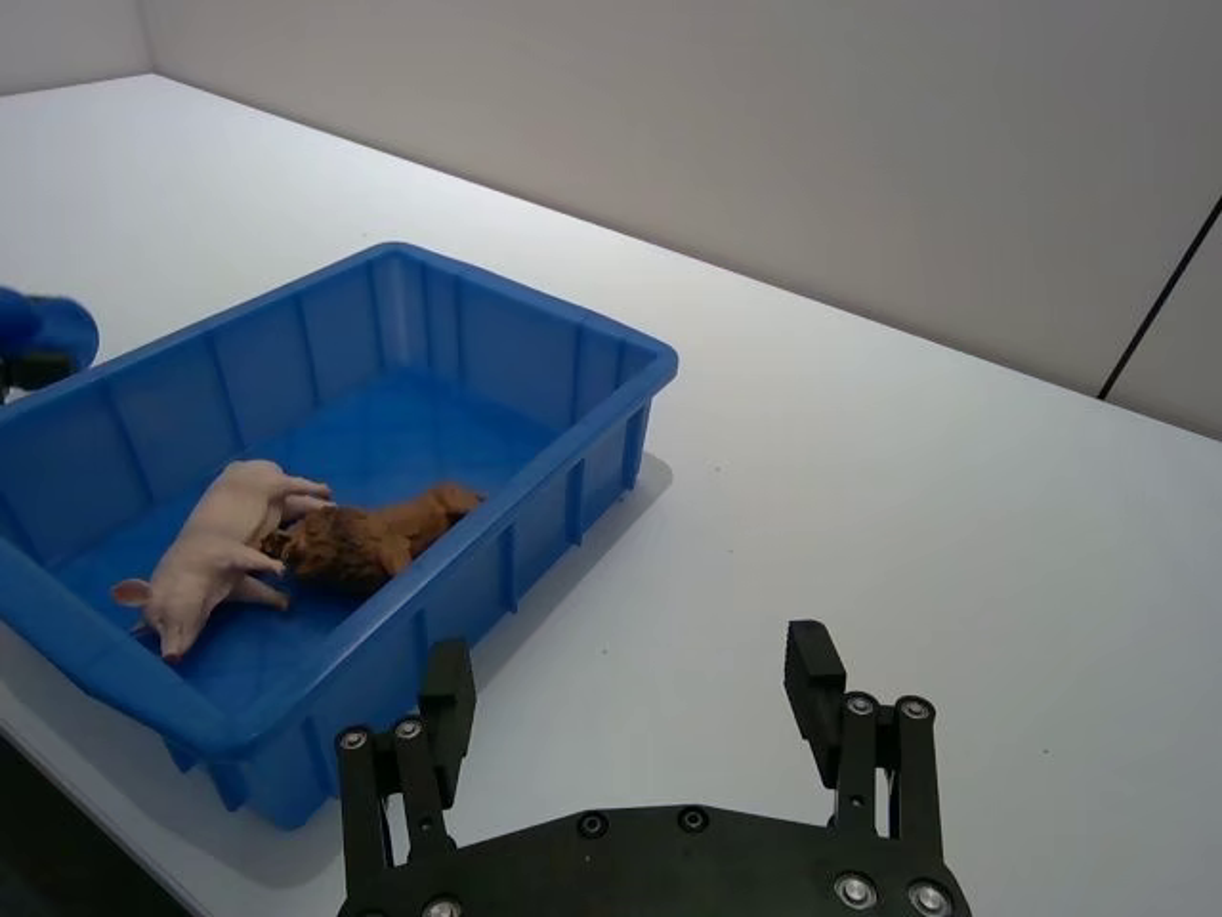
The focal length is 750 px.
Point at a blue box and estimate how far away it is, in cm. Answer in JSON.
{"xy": [401, 371], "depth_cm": 42.5}
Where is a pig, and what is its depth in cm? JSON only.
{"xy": [214, 558], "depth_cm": 27.6}
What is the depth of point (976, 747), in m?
0.284
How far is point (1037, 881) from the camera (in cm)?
24.9
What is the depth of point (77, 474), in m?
0.293
